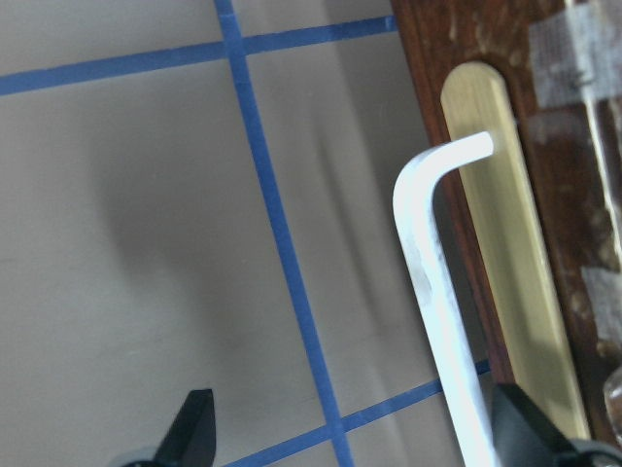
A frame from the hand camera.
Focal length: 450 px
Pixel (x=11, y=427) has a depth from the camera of 237 millimeters.
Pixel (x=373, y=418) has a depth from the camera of 295 millimeters.
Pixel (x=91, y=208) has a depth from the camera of 243 millimeters.
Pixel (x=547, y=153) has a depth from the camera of 150 millimeters.
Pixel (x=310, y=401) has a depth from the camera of 282 millimeters.
